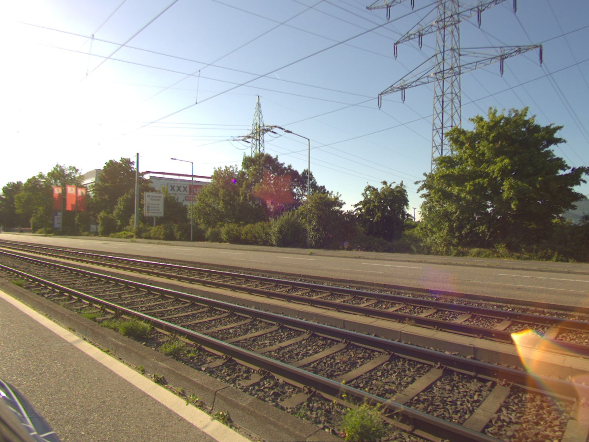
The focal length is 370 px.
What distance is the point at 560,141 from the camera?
1787 centimetres

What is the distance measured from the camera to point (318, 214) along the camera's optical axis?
27.5m

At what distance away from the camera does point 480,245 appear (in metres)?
20.5

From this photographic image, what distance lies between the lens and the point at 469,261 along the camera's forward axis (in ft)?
59.9

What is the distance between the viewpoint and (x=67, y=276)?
12616 mm

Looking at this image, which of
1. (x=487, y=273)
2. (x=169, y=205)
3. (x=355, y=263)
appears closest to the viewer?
(x=487, y=273)

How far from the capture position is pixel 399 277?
1168 centimetres

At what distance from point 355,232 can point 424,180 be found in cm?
728

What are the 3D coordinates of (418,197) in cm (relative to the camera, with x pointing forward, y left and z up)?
(2363, -811, 151)

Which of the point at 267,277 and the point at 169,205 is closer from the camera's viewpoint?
the point at 267,277

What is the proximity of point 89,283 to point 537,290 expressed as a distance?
1239cm

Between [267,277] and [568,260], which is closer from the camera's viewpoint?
[267,277]

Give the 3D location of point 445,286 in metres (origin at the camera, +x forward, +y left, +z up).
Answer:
(9.94, -4.15, -1.73)

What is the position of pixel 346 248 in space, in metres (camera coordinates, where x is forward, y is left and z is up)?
(25.81, -3.66, -1.90)

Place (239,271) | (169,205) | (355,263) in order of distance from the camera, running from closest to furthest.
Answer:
1. (239,271)
2. (355,263)
3. (169,205)

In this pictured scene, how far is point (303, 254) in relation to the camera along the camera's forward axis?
2440 cm

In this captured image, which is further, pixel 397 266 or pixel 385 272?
pixel 397 266

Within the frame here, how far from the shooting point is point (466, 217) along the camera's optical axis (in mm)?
20699

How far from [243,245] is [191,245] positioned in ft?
18.7

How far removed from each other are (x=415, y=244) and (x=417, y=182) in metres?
3.76

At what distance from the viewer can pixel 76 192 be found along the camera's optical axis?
69.6 meters

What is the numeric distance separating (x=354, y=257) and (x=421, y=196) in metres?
6.28

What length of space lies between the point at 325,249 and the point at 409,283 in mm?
16867
